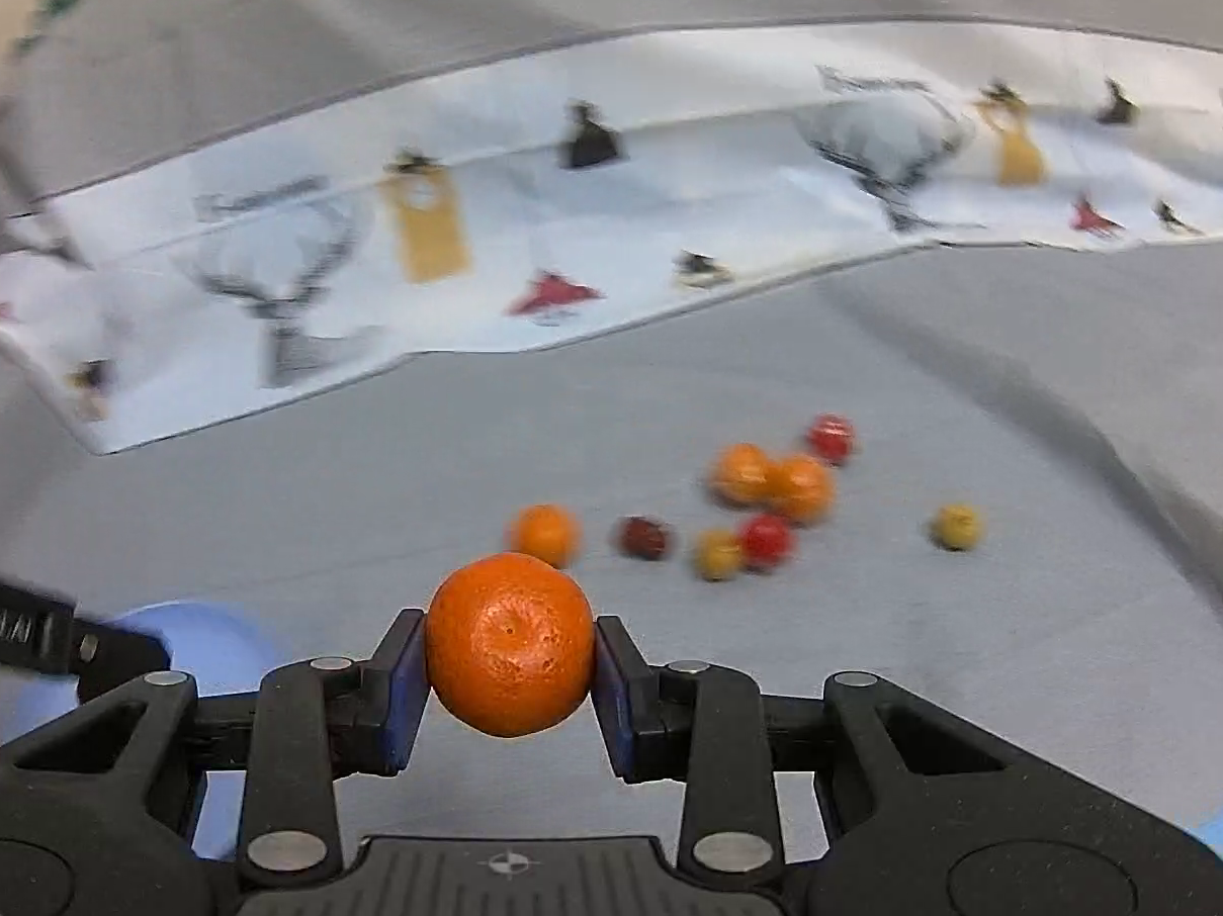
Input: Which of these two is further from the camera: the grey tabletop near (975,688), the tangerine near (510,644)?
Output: The grey tabletop, by depth.
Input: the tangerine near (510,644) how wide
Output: 2.9 cm wide.
